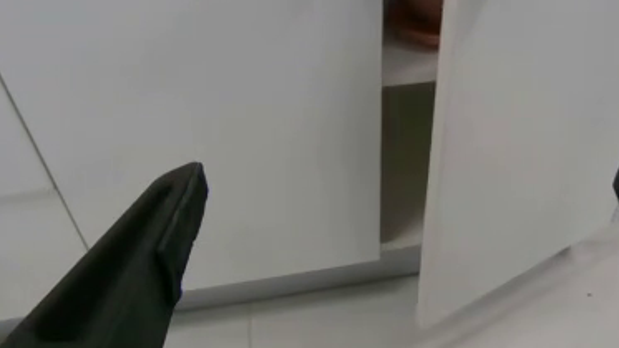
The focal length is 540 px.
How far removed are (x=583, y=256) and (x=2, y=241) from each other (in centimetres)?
85.0

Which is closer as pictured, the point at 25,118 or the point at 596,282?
the point at 25,118

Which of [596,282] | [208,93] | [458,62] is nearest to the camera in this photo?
[458,62]

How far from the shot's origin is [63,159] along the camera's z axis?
2.088 feet

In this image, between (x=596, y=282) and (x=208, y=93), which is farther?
(x=596, y=282)

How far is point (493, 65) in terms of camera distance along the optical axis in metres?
0.490

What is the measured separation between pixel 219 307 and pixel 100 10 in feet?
1.592

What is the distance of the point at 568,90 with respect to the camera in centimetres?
56.8

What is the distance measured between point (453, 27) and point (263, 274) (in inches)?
17.88

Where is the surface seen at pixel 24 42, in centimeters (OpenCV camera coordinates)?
(-26.3, -12.2, 55.9)

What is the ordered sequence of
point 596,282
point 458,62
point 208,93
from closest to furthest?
point 458,62
point 208,93
point 596,282

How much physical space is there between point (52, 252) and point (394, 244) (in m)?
0.448

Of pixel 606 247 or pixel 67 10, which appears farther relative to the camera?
pixel 606 247

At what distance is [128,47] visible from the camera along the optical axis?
568mm

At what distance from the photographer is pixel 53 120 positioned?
60.7cm

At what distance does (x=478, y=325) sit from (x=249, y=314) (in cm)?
35.3

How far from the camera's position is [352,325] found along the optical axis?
81.8 centimetres

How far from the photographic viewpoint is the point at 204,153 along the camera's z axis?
0.643m

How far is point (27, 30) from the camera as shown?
1.813 feet

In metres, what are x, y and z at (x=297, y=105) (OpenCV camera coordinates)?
(-0.010, -0.075, 0.620)

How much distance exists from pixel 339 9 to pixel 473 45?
0.508ft

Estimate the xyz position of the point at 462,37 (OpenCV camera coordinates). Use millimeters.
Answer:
(129, -114, 452)

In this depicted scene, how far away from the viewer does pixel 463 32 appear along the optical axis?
45.1cm
